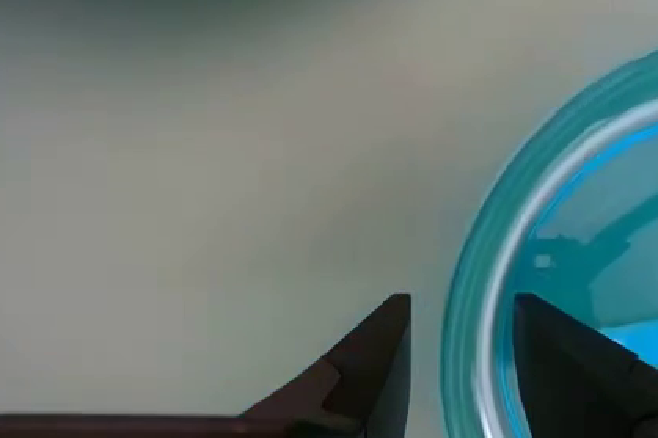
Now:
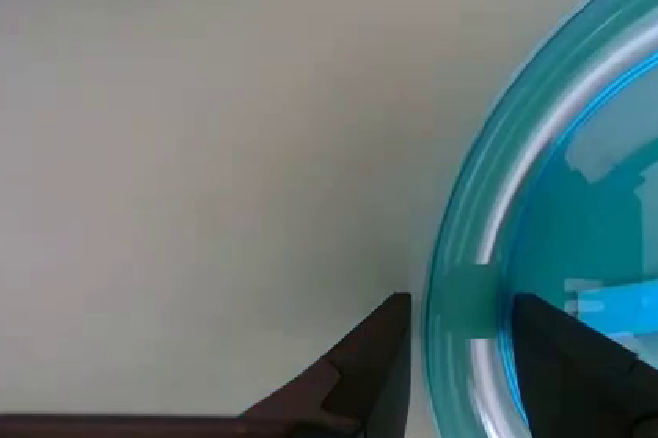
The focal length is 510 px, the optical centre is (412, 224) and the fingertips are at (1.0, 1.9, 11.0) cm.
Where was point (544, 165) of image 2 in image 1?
[535, 227]
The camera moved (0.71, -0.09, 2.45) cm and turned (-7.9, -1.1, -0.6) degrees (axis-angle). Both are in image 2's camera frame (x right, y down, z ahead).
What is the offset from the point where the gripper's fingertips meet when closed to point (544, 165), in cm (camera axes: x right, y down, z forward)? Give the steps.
Same point in image 1: (535, 227)
Lens distortion: small
Without the rotation = (535, 227) rotated by (7.9, 1.1, 0.6) degrees = (547, 157)
Disparity in y = 157 − 165 = -8 px, too small to triangulate
Depth by eye ≈ 11.4 cm
Right of the camera = (x − centre x) × depth / focal length = (544 − 412) × 11.4 / 510 = 3.0 cm
Down from the camera = (y − centre y) × depth / focal length = (165 − 224) × 11.4 / 510 = -1.3 cm
From the fingertips = (right, down, depth) − fingertips = (3.0, -1.3, 11.4) − (1.0, 1.9, 11.0) = (2.0, -3.2, 0.4) cm
Would closing now pinch that exact spot? no
